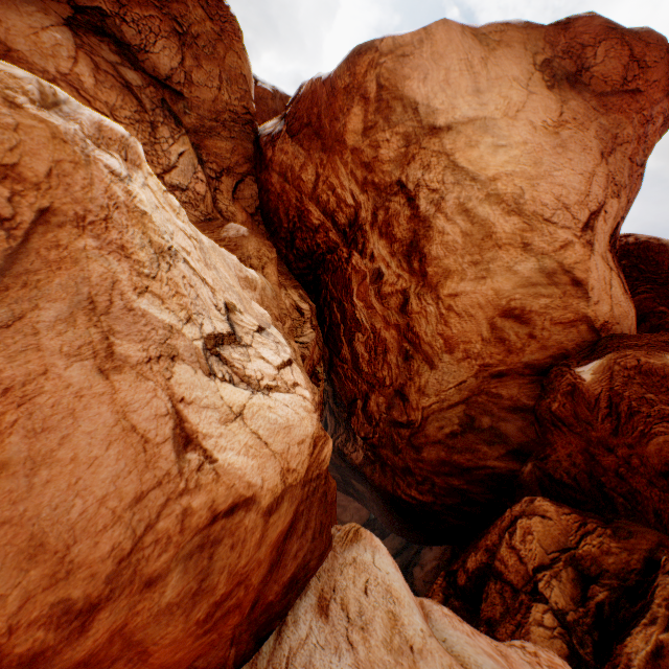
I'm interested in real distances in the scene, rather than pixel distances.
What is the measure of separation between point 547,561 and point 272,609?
8.00m

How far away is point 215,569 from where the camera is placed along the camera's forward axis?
191 inches

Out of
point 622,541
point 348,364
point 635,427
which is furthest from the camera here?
point 348,364

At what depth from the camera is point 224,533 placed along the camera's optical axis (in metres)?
5.11

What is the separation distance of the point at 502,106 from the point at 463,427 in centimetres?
1261

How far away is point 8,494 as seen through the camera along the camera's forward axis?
3.42 meters

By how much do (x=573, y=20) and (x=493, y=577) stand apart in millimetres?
22283

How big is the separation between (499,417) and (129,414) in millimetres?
13800

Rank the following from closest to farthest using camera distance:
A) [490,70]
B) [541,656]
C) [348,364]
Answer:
[541,656] < [490,70] < [348,364]

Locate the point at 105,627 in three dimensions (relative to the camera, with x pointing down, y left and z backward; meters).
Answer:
(3.38, 2.64, -3.85)

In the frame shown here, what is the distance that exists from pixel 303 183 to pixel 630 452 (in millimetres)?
17731

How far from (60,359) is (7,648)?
113 inches

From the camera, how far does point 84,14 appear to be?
1407 cm

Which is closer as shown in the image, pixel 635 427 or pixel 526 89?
pixel 635 427

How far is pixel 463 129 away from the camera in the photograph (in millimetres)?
12383

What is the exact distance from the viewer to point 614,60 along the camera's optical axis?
1459cm

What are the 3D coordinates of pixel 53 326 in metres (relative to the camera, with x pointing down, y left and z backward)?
(-0.10, 3.43, -4.08)

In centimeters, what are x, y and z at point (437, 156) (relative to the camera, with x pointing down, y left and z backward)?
(-678, -391, -1272)

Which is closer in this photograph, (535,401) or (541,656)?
(541,656)

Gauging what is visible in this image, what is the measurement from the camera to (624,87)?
1475cm

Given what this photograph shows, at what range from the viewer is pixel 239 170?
19281mm

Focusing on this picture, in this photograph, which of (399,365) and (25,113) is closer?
(25,113)

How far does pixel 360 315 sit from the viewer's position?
1656 cm
